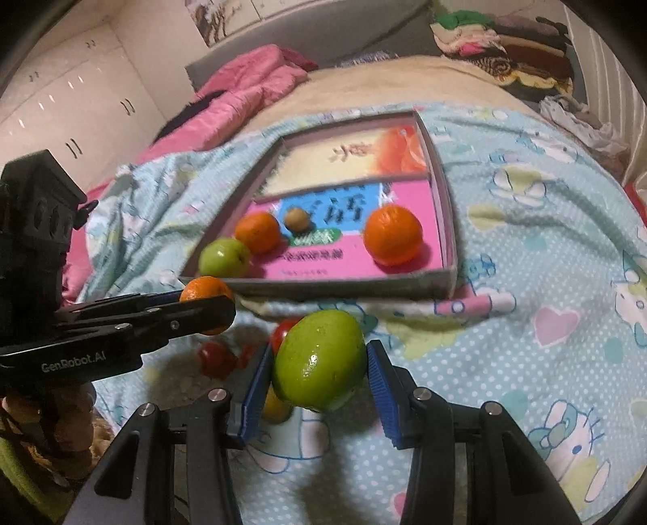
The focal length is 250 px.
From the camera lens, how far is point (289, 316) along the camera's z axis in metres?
0.17

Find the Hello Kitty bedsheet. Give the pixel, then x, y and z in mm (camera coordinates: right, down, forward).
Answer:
(525, 363), at (119, 47, 101)

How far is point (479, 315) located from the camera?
0.12m

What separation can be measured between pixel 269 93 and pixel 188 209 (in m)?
0.82

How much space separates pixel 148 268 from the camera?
31.2 centimetres

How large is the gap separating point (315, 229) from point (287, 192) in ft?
0.26

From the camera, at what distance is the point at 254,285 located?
0.17 meters

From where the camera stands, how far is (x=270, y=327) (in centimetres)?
17.6

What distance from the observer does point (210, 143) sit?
530mm

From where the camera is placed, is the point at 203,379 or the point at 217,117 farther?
the point at 217,117

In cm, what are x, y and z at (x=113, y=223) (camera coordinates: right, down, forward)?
(-37.4, -10.8, 32.0)

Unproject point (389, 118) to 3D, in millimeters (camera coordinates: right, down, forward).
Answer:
(99, -239, 293)

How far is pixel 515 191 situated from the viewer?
6.30 inches

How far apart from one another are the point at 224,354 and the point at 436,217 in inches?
7.76

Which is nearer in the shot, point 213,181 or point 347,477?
point 347,477

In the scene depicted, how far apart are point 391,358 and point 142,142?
2.88m

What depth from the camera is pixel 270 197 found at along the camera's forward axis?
27.3 centimetres

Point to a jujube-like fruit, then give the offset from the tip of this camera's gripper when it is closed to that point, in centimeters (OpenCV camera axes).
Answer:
(319, 360), offset (-0.2, -0.5, -3.1)

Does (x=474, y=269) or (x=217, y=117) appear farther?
(x=217, y=117)
